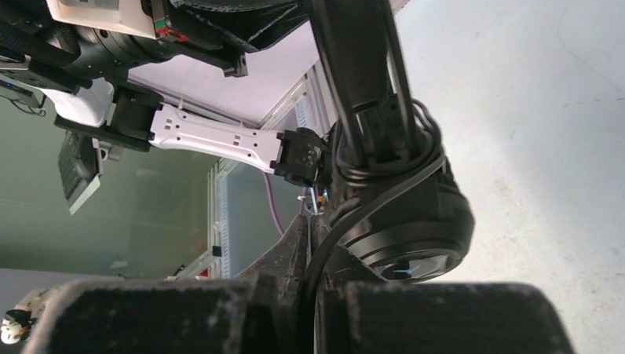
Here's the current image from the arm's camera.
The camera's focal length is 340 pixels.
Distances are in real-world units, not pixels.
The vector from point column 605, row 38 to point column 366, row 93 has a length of 35.9 centimetres.
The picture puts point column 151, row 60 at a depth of 24.4 centimetres.
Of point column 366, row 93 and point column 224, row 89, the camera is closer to point column 366, row 93.
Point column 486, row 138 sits 44.3 centimetres from the camera.
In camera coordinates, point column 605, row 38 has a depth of 36.8 centimetres.
